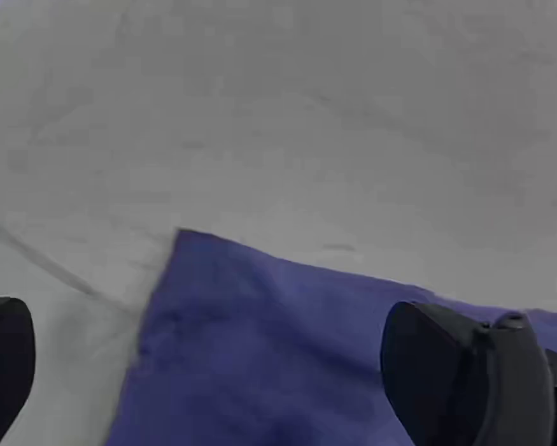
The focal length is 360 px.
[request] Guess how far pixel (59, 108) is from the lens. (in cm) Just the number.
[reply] 19.9
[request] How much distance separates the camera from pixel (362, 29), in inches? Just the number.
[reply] 10.3
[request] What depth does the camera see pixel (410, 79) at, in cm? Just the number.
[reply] 25.3
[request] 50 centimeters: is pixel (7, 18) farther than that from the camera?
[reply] No
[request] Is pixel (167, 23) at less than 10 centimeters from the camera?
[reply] No
